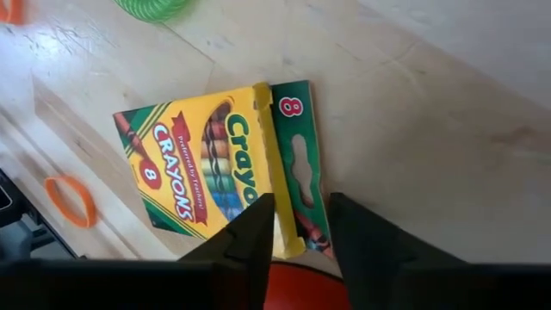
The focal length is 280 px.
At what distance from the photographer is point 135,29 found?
0.13 metres

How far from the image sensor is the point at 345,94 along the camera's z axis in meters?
0.09

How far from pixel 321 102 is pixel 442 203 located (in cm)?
5.1

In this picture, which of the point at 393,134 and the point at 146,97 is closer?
the point at 393,134

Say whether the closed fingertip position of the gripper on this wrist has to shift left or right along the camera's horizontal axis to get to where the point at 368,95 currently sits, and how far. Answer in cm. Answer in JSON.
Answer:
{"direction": "right", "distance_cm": 1.9}

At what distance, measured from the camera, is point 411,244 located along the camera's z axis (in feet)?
0.21

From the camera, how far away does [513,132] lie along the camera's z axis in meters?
0.07

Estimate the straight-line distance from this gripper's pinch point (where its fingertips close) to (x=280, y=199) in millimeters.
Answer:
9

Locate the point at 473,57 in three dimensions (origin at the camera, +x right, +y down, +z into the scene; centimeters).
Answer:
(5.2, -2.6, 7.3)

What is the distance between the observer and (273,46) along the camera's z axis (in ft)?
0.33

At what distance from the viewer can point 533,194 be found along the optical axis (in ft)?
0.25

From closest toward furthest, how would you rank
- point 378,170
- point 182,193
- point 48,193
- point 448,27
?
point 448,27, point 378,170, point 182,193, point 48,193

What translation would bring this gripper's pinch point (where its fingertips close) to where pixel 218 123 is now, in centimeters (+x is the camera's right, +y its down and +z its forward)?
(-3.4, -3.2, 0.2)

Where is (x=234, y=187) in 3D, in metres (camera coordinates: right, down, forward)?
(-0.017, 0.012, 0.117)

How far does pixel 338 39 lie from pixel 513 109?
0.169ft

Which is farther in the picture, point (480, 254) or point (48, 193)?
point (48, 193)

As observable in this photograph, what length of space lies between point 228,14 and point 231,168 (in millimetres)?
59

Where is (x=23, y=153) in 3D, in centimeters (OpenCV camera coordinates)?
(-23.3, -0.4, 25.6)

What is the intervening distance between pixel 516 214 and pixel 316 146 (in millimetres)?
62

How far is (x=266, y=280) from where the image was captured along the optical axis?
87mm

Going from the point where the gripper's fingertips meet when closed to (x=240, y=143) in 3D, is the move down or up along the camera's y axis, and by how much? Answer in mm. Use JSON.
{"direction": "up", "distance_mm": 24}

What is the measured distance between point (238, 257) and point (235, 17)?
3.33 inches

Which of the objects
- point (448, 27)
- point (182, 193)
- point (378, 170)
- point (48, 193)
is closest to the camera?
point (448, 27)

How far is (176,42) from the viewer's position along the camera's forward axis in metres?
0.12

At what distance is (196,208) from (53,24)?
0.14m

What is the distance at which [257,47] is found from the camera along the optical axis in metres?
0.10

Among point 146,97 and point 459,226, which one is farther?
point 146,97
